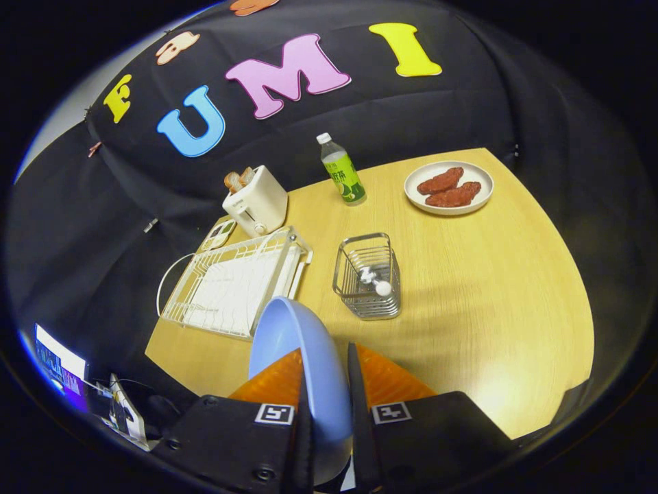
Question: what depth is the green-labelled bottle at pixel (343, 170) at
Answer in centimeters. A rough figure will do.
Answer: Around 46 centimeters.

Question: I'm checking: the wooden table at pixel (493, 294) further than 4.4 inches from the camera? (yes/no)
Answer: yes

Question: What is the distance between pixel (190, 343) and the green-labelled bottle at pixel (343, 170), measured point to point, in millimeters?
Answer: 609 millimeters or so.

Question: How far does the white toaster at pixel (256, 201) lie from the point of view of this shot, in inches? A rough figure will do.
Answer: Roughly 21 inches.

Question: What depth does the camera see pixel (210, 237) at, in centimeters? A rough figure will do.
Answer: Estimated at 77 centimeters.

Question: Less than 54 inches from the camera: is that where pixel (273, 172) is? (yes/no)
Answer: yes

